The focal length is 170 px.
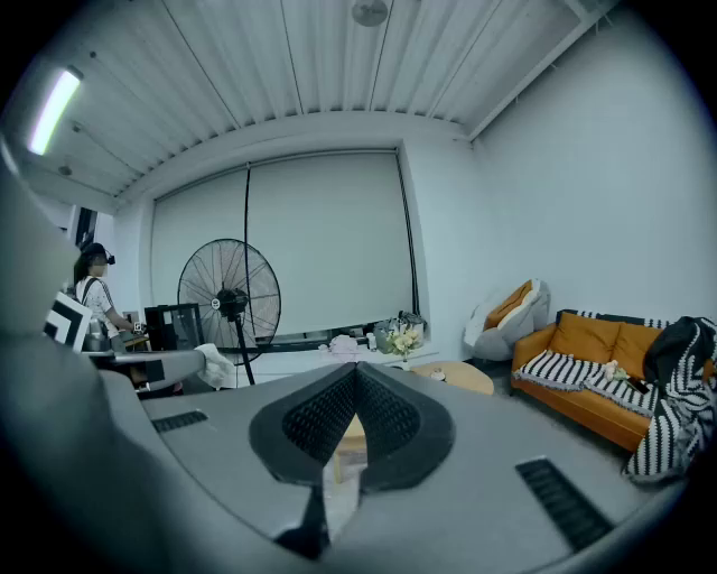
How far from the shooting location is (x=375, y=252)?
1607mm

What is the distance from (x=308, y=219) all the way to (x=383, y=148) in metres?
1.107

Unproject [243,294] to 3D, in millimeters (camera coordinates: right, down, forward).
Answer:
(-699, 43, 883)

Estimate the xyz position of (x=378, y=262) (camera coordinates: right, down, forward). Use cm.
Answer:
(15.9, -23.4, 161.5)

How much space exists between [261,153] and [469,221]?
7.188ft

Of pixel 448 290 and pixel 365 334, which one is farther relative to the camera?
pixel 365 334

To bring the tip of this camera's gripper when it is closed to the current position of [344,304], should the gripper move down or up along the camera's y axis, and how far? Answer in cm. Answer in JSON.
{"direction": "down", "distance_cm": 11.0}

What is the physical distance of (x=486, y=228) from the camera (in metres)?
1.464

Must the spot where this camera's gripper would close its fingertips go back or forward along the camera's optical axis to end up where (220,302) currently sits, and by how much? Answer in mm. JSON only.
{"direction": "forward", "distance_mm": 700}

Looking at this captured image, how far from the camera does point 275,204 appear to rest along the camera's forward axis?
1.434 metres

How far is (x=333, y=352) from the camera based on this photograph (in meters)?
1.435

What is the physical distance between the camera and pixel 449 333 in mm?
1463

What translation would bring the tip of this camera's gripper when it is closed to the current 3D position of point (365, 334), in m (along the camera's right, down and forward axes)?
(0.050, 0.441, 1.608)

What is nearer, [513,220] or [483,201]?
[513,220]

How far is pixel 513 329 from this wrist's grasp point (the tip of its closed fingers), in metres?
1.283

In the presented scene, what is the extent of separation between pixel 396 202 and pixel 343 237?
66.8 cm

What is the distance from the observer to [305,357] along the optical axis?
146.9 centimetres

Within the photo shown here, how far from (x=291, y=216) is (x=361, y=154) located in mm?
1005

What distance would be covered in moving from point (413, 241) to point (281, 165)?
1571 mm

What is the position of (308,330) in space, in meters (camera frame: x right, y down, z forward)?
(-0.499, 0.406, 1.526)

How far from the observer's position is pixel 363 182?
1.556 meters

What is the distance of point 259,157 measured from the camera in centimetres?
132.4

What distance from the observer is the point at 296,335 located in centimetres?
167.3

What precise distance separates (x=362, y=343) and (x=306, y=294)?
0.729 m
